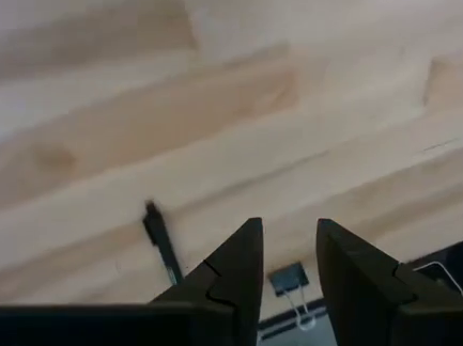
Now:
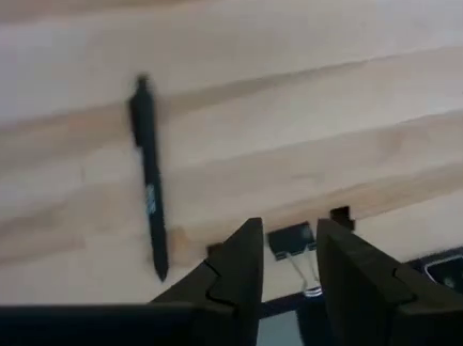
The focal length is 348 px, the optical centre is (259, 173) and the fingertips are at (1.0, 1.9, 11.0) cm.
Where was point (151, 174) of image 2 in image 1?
[168, 261]
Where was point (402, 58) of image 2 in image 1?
[361, 140]
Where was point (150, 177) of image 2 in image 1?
[168, 262]
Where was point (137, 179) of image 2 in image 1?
[159, 264]
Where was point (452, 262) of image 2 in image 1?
[428, 268]
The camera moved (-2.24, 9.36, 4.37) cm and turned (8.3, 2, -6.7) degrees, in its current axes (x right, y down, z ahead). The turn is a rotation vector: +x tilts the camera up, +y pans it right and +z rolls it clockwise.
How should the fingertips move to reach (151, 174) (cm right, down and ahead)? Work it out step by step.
In image 1: (168, 261)
Lens distortion: small
Corrected for the turn = (168, 261) rotated by (-8.3, -2, 6.7) degrees = (137, 305)
Parallax in y = 305 - 174 = 131 px
Pixels from centre = 305 - 173 = 132 px
Depth = (focal length * move down - pixels from centre * move ahead) / parallax = (348 * 9.36 - 132 * 4.37) / 131 = (3257.28 - 576.84) / 131 = 2680.44 / 131 = 20.5 cm
Right of the camera = (x - centre x) * depth / focal length = (151 - 259) * 20.5 / 348 = -6.4 cm
Down from the camera = (y - centre y) * depth / focal length = (174 - 173) * 20.5 / 348 = 0.1 cm
Offset = (right, down, depth) - fingertips = (-6.4, 0.1, 20.5) - (1.0, 1.9, 11.0) = (-7.4, -1.8, 9.5) cm
Between the fingers? no
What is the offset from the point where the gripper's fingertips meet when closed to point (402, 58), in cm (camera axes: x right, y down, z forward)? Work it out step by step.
In image 1: (361, 140)
Lens distortion: small
Corrected for the turn = (361, 140) rotated by (-8.3, -2, 6.7) degrees = (348, 202)
Parallax in y = 202 - 58 = 144 px
Pixels from centre = 202 - 173 = 29 px
Depth = (focal length * move down - pixels from centre * move ahead) / parallax = (348 * 9.36 - 29 * 4.37) / 144 = (3257.28 - 126.73) / 144 = 3130.55 / 144 = 21.7 cm
Right of the camera ≈ 9.0 cm
Down from the camera ≈ -7.3 cm
Offset = (right, down, depth) - fingertips = (9.0, -7.3, 21.7) - (1.0, 1.9, 11.0) = (8.0, -9.2, 10.7) cm
Between the fingers? no
